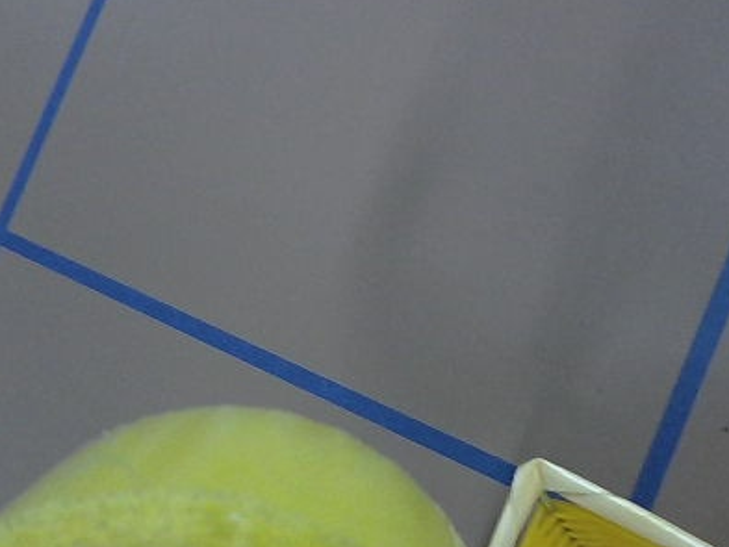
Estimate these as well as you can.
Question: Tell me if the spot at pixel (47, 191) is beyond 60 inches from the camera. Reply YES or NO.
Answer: NO.

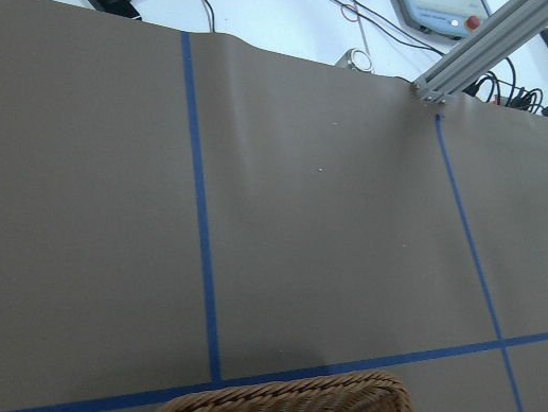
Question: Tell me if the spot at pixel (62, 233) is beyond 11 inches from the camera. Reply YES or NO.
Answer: YES.

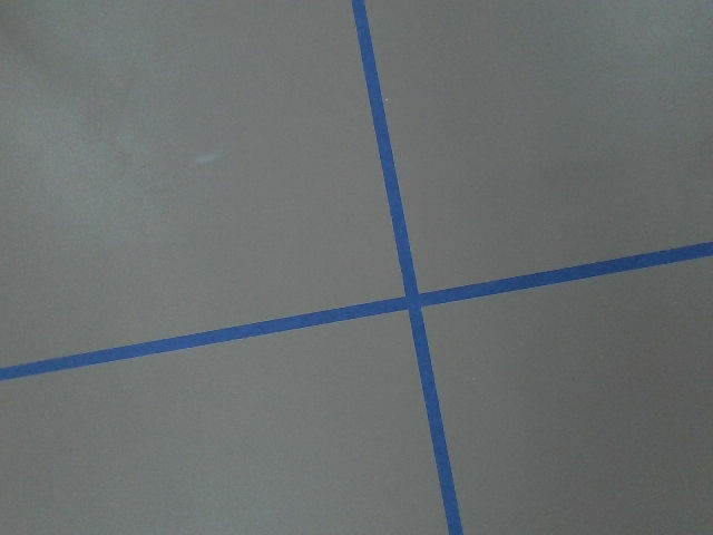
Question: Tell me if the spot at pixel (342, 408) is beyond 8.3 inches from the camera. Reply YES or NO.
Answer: YES.

